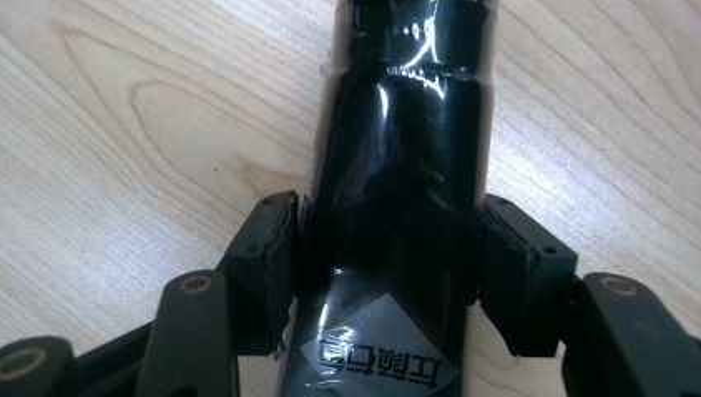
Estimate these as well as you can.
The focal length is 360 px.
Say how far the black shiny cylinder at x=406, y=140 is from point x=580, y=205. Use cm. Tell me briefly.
They're about 6.9 cm apart.
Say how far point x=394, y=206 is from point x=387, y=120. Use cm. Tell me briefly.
They're about 1.8 cm apart.
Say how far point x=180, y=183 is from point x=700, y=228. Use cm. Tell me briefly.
They're about 15.8 cm apart.
